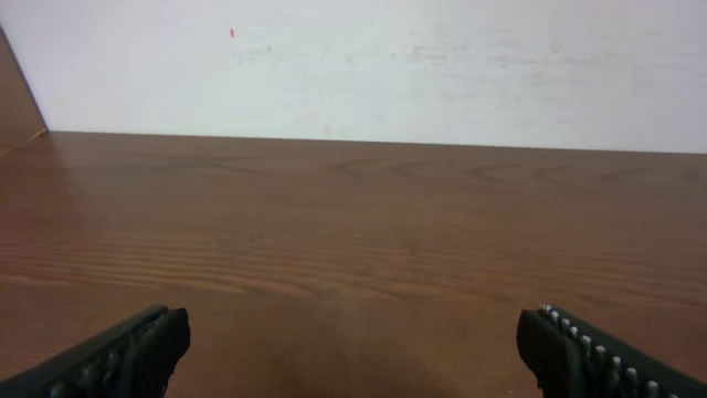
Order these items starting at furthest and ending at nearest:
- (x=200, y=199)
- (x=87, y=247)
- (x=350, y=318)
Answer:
(x=200, y=199) → (x=87, y=247) → (x=350, y=318)

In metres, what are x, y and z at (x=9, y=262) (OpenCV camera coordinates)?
(-0.335, 0.061, 0.343)

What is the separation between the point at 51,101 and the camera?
593 millimetres

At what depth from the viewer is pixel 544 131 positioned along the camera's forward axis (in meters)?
0.595

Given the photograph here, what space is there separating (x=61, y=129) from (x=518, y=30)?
769 millimetres

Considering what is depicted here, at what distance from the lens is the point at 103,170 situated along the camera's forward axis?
503mm

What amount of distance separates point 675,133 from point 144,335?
2.570 feet

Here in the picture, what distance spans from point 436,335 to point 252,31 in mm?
487

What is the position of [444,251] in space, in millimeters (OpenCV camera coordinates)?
(92, 55, 377)

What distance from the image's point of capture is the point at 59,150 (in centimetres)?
55.3

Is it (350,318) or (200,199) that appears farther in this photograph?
(200,199)

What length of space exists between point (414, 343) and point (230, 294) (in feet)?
0.539

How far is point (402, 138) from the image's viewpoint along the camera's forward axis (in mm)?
609

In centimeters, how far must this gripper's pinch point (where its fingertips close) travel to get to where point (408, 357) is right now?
20.0

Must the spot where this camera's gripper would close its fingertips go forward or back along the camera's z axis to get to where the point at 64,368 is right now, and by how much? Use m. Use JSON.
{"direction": "back", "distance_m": 0.034}

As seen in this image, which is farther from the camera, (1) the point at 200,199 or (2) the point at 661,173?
(2) the point at 661,173

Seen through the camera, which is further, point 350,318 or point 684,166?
point 684,166

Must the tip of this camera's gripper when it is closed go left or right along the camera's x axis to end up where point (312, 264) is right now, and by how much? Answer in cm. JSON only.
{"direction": "left", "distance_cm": 4.3}

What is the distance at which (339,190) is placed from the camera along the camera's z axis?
0.474 meters

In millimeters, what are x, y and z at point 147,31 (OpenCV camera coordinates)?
(-315, -252, 535)

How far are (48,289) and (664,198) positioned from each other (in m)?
0.717

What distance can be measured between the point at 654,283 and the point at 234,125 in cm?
59.7

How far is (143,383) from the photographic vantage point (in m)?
0.082

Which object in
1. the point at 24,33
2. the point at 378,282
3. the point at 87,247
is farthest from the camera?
the point at 24,33

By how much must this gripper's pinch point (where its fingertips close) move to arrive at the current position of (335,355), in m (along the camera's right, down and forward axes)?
(-0.015, 0.084, 0.176)

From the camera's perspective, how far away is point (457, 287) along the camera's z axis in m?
0.332

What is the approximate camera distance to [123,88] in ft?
1.903
